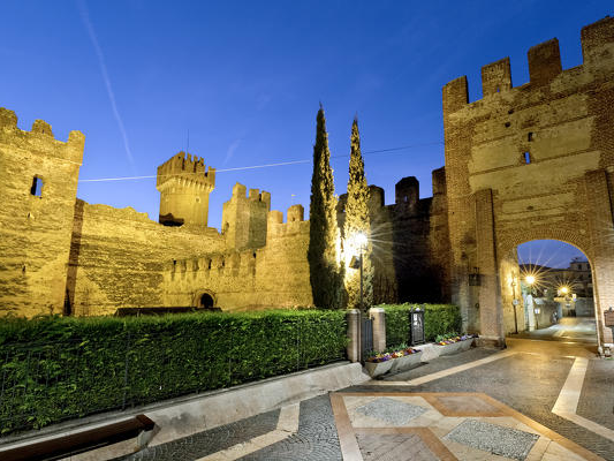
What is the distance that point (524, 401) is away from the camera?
632 centimetres

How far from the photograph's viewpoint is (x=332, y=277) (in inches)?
438

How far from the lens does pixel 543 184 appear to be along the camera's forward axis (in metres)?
12.9

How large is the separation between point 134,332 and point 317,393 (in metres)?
3.74

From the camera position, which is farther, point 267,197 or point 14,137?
point 267,197

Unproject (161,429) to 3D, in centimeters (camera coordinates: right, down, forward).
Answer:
(-200, 275, 478)

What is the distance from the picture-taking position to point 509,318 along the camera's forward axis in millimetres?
16434

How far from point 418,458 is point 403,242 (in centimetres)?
1425

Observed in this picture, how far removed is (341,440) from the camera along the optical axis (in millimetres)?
4669

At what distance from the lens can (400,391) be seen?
710 cm

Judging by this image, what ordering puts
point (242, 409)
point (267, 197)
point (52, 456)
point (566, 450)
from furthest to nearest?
1. point (267, 197)
2. point (242, 409)
3. point (566, 450)
4. point (52, 456)

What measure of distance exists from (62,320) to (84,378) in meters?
0.85

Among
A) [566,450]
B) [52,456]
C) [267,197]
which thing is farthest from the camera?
[267,197]

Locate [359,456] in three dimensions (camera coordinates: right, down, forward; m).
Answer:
(0.66, 2.79, 4.20)

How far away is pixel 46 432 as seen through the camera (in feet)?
13.7

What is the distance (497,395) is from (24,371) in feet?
25.4

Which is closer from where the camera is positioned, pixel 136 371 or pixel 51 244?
pixel 136 371

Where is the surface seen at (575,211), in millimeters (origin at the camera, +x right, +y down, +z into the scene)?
(9680, -679, 12119)

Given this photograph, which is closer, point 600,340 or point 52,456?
point 52,456

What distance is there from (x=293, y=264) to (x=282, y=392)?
1392 cm

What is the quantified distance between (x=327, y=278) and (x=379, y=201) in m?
9.16

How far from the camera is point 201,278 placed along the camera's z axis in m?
25.1

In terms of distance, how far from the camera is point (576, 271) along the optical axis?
5194 centimetres
